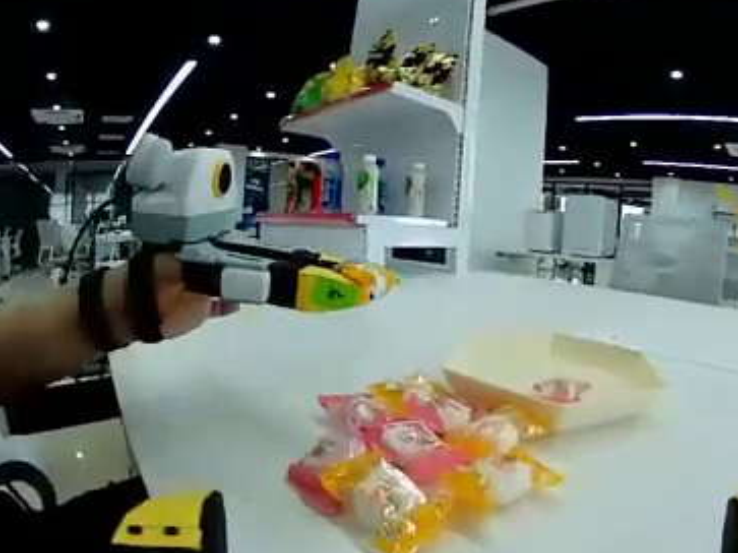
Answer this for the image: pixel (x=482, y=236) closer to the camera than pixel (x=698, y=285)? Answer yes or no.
No.
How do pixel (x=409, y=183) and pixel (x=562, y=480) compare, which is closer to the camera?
Pixel (x=562, y=480).
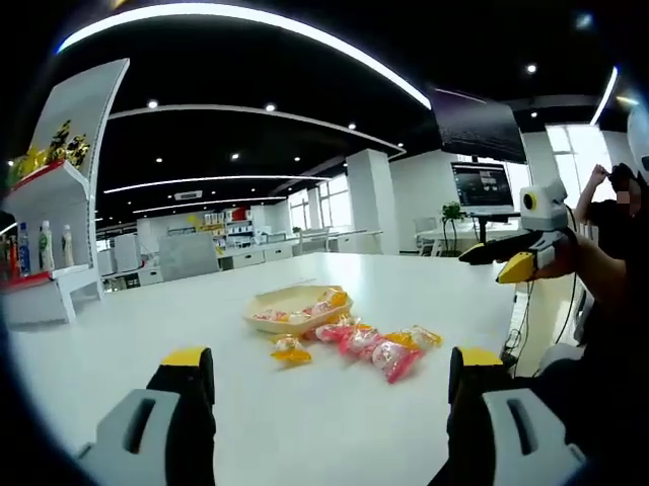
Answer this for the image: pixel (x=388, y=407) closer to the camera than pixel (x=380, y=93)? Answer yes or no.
Yes.
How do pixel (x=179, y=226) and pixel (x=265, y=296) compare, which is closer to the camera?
Pixel (x=265, y=296).
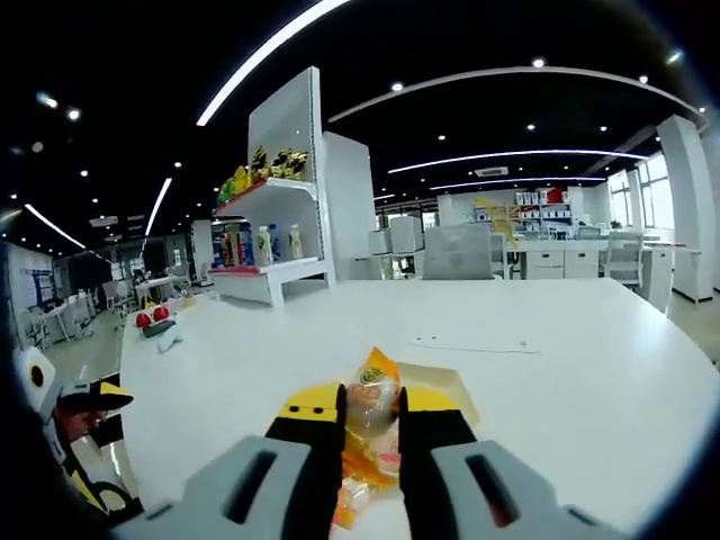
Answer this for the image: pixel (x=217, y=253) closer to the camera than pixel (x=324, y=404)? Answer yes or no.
No.
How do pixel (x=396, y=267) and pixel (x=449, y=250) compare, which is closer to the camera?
Pixel (x=449, y=250).
